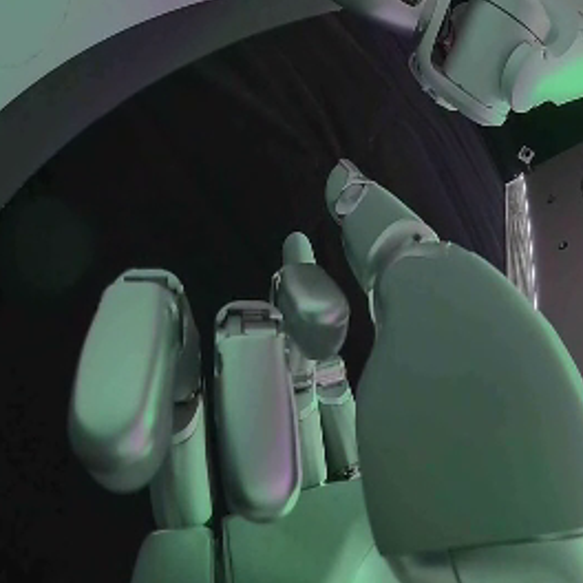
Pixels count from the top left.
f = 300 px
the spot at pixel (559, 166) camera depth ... 63.5 in
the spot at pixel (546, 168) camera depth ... 68.0 in
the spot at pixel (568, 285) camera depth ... 45.5 in
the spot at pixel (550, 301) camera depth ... 47.8 in
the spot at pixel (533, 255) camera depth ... 57.6 in
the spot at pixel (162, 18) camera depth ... 10.2 in
